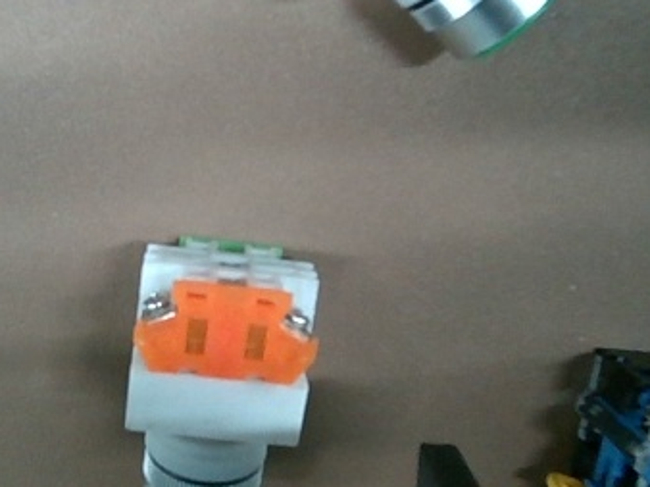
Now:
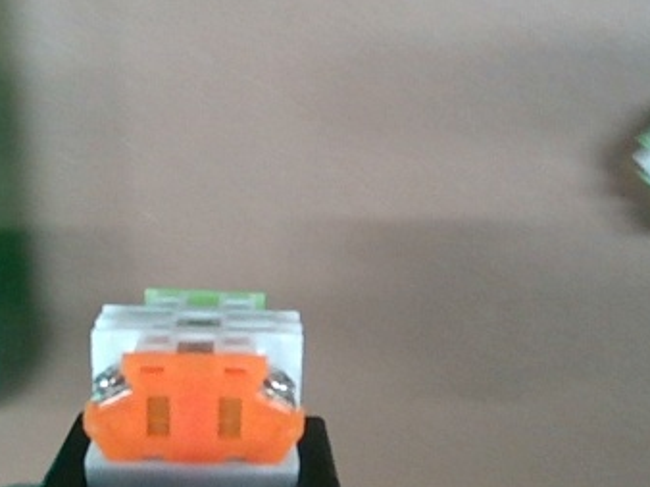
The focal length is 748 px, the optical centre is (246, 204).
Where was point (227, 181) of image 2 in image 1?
out of view
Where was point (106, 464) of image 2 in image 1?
moved
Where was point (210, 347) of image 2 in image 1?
moved
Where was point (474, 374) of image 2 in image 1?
[59, 242]
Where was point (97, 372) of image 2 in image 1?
moved
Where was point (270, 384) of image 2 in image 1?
moved
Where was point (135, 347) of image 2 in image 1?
moved
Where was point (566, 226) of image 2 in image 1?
out of view
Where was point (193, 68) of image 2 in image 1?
out of view
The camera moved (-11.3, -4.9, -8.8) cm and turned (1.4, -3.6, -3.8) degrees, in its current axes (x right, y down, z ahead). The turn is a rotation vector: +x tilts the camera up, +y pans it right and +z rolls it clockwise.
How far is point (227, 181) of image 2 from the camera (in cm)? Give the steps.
Same point in image 1: out of view, so can't triangulate
Estimated depth ~ 24.8 cm
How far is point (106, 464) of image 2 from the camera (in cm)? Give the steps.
Same point in image 1: it moved, so can't triangulate
Estimated depth ~ 12.5 cm
